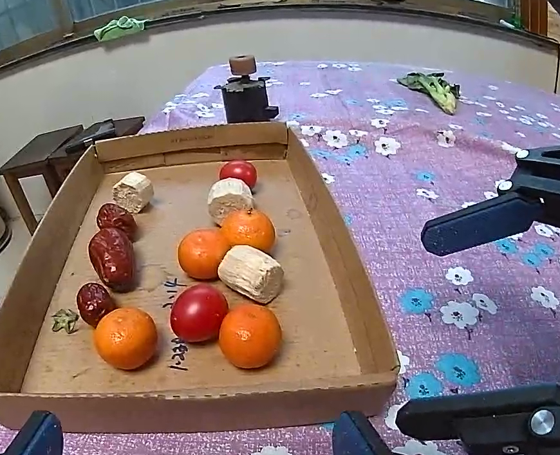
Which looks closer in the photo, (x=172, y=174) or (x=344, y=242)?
(x=344, y=242)

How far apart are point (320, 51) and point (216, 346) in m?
1.41

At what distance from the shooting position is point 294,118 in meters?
0.53

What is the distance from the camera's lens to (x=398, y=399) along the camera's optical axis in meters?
0.19

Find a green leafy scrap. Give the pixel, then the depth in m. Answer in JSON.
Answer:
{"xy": [432, 85], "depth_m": 0.638}

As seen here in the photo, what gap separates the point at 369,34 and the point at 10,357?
149.6cm

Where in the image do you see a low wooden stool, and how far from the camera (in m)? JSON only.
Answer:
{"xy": [56, 146], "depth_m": 1.384}

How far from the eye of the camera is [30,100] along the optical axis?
1503mm

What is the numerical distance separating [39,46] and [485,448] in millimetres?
2005

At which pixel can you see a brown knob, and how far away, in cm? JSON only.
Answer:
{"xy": [243, 65], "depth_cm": 48.1}

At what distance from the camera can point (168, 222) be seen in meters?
0.31

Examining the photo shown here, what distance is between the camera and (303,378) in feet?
0.64

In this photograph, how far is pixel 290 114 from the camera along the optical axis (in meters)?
0.54

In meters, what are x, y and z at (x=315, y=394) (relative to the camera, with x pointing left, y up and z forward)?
(-0.016, -0.067, 0.152)

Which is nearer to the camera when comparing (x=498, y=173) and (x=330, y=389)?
(x=330, y=389)

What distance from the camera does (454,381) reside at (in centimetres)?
19.4

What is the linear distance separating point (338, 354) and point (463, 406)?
0.375 ft

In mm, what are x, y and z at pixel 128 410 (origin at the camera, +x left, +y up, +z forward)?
(64, -78, 148)

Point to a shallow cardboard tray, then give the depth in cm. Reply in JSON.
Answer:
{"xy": [371, 328], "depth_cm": 19.8}

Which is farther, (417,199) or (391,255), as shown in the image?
(417,199)

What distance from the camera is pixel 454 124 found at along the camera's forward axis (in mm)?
517
